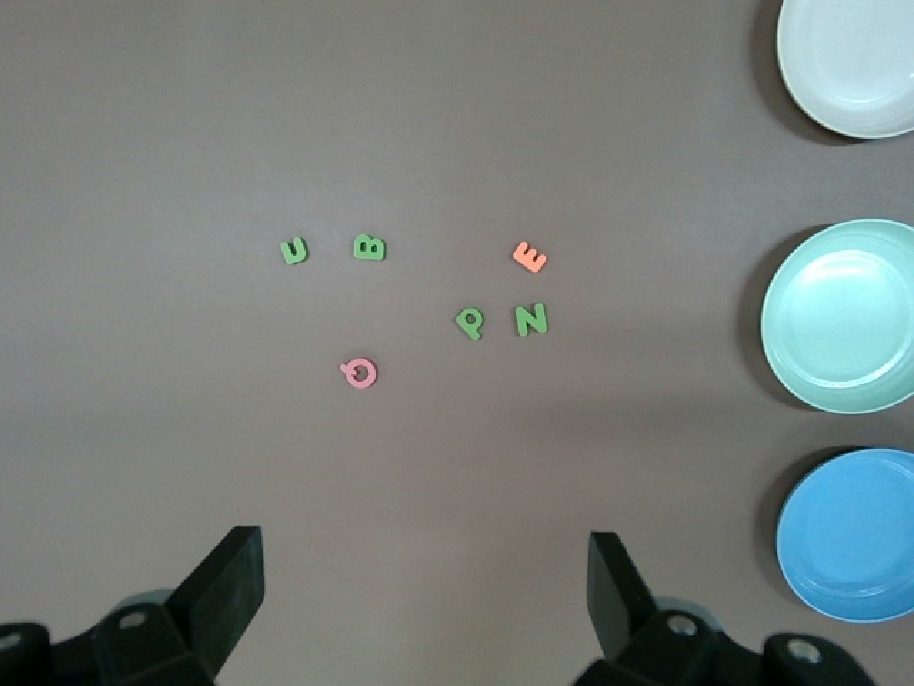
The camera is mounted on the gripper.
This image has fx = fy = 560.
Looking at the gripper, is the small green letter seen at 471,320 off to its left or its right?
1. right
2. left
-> 1
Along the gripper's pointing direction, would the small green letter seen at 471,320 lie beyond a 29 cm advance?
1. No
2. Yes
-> 2
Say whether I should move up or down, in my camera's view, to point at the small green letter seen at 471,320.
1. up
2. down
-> 1
